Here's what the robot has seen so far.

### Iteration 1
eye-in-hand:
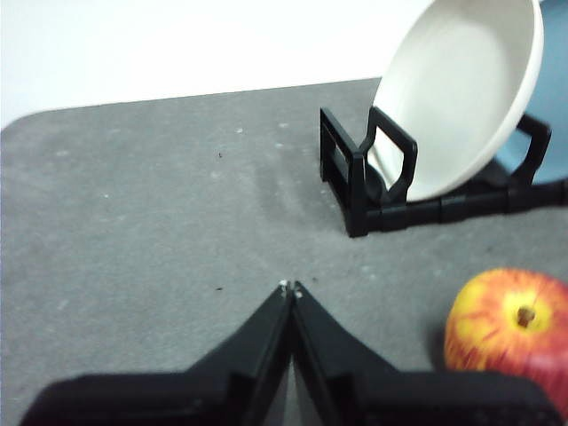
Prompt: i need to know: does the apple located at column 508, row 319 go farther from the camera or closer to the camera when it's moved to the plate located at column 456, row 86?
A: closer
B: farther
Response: B

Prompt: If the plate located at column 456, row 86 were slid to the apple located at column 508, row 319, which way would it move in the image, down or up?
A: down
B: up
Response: A

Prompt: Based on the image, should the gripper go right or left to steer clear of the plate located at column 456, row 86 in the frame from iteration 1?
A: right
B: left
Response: B

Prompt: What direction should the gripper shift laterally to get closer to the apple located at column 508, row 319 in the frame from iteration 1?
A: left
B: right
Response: B


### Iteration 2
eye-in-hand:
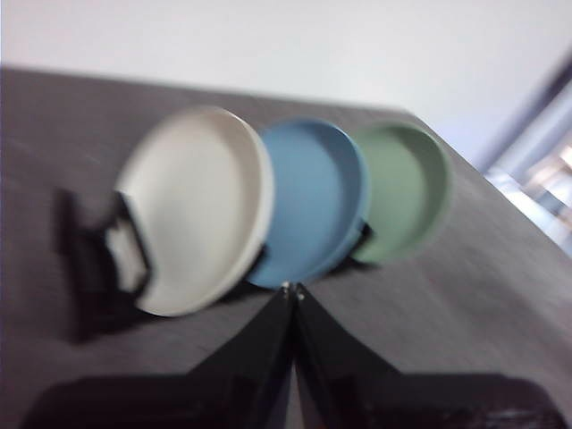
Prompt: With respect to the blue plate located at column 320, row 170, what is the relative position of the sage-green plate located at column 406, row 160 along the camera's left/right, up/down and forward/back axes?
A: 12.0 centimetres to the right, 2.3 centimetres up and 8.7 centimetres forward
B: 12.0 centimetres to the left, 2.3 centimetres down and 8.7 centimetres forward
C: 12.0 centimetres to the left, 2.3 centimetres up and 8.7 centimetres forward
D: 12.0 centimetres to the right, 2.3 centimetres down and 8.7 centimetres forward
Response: A

